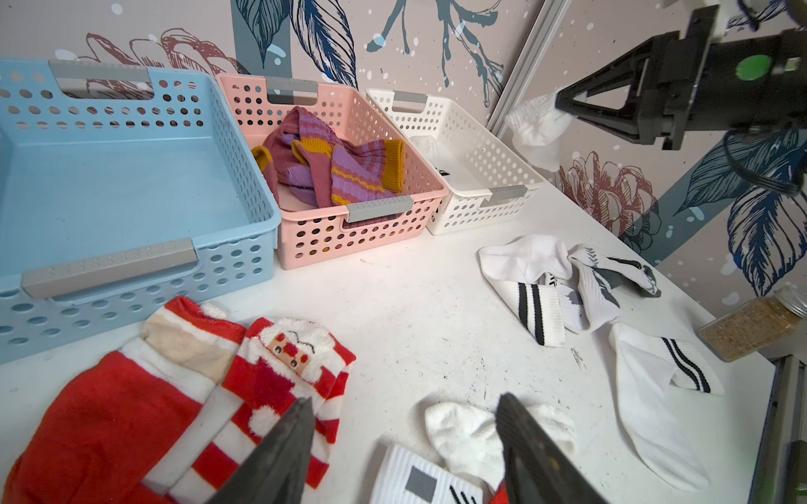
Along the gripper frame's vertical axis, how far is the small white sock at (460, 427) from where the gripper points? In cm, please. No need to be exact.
Shift 14 cm down.
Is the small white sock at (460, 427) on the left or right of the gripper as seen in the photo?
It's right for the small white sock at (460, 427).
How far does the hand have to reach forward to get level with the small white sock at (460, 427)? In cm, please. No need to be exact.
Still 8 cm.
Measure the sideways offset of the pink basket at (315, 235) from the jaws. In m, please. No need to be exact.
0.09 m to the left, more or less.
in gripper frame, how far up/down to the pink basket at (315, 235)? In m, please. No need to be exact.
Shift 0.03 m down.
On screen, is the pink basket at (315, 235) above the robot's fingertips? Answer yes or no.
Yes.
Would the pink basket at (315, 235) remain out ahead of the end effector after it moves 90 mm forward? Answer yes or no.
yes
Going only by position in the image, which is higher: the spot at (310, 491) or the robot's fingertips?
The robot's fingertips are higher in the image.
